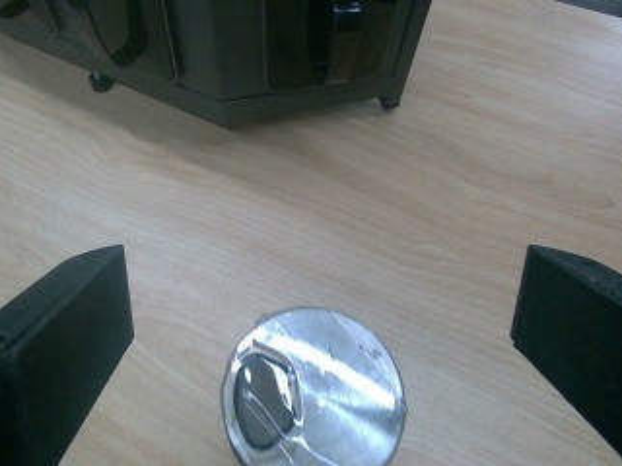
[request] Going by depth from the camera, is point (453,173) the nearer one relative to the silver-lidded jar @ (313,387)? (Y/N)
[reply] N.
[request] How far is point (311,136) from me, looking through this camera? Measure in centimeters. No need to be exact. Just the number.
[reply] 31
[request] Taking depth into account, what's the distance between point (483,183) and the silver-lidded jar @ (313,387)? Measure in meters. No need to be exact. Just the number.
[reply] 0.23
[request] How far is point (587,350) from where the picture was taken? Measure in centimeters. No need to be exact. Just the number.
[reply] 8
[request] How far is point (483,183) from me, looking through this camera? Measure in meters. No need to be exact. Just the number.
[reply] 0.30
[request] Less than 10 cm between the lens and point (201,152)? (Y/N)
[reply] N.
